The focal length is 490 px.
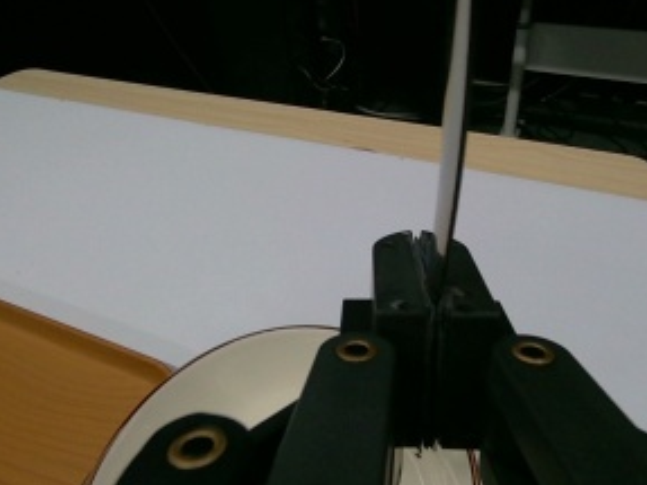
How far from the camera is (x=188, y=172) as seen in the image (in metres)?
0.424

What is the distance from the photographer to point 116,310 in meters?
0.312

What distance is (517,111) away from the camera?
1.574 metres

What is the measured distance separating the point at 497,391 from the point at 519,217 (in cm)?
28.8

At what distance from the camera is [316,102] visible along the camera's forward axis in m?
1.674

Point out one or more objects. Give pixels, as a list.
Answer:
- spoon (451,111)

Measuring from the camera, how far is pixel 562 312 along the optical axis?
26.4 centimetres

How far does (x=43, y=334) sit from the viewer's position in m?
0.294

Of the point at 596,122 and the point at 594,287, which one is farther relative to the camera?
the point at 596,122

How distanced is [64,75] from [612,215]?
0.687m

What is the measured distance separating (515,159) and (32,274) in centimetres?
38.5

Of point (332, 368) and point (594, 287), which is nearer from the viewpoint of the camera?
point (332, 368)

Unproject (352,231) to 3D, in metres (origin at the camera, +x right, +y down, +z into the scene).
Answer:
(0.021, -0.008, 0.339)

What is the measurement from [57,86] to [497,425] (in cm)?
72.3

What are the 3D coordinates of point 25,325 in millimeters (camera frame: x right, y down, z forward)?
(-172, 48, 301)

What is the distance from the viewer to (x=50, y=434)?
0.812 ft

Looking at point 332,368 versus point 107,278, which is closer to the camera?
point 332,368

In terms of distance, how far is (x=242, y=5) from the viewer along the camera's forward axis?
139.6 centimetres
